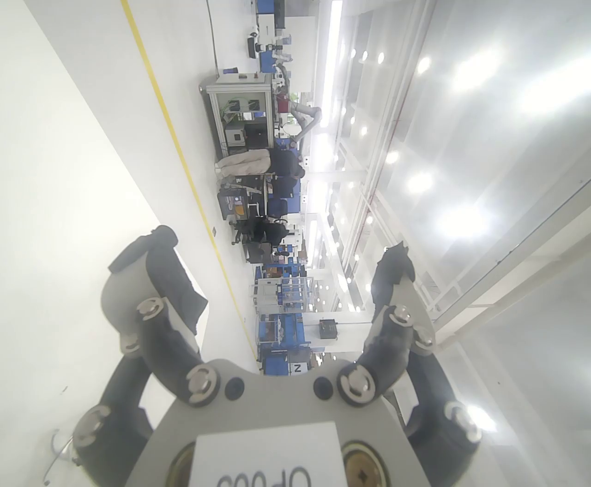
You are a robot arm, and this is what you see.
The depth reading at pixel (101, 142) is 39 cm.
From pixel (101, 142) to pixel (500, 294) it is 511 cm.
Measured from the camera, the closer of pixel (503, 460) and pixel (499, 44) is pixel (499, 44).
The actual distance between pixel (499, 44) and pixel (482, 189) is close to 192 cm.
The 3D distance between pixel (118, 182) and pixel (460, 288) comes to 514 cm.
